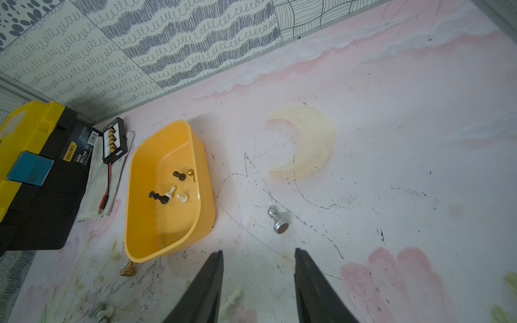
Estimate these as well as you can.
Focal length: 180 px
Q: Report fingertip-to-small white pawn located at (182, 196) range.
A. 64.1 centimetres
B. 32.4 centimetres
A: B
